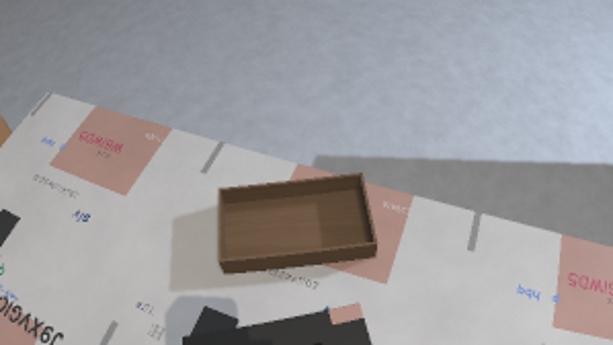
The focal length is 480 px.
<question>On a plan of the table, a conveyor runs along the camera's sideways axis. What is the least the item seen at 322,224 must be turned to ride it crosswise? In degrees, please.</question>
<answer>88</answer>
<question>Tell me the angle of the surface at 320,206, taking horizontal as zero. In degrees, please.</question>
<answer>0</answer>
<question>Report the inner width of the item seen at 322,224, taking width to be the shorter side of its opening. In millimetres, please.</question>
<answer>51</answer>
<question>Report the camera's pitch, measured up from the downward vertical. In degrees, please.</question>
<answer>37</answer>
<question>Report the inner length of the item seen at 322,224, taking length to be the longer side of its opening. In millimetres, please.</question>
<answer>92</answer>
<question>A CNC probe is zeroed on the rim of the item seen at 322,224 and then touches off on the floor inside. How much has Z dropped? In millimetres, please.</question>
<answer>16</answer>
